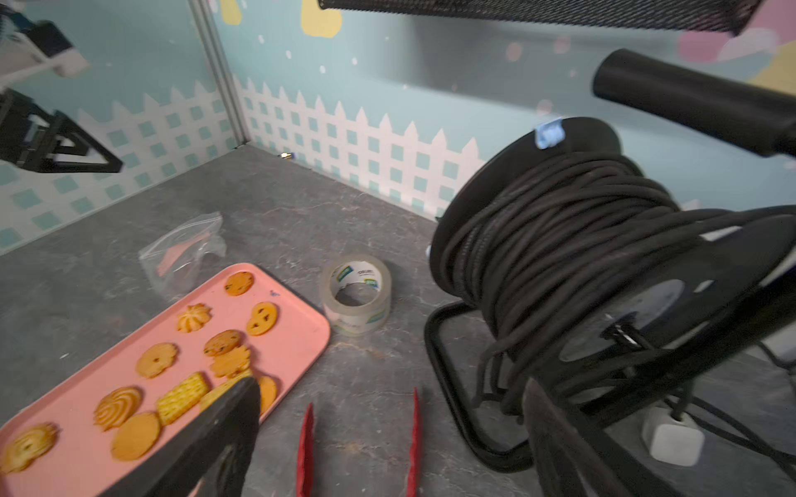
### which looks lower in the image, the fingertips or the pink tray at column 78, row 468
The pink tray at column 78, row 468 is lower in the image.

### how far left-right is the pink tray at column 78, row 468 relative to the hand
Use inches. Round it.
The left/right gap between the gripper fingers and the pink tray at column 78, row 468 measures 12 inches left.

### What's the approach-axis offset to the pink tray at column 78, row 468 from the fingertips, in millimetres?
The axial distance from the jaws to the pink tray at column 78, row 468 is 90 millimetres.

